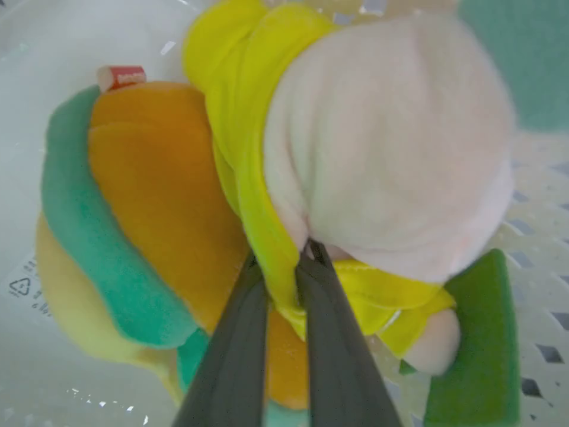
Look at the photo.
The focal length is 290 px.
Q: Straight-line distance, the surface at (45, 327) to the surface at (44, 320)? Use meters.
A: 0.006 m
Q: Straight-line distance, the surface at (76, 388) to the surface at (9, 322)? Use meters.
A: 0.055 m
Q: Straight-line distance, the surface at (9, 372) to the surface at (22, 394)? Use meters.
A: 0.016 m
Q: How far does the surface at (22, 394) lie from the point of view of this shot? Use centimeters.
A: 16.7 cm
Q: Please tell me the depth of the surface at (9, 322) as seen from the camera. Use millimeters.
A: 161 mm
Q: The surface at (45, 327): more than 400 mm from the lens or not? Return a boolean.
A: false
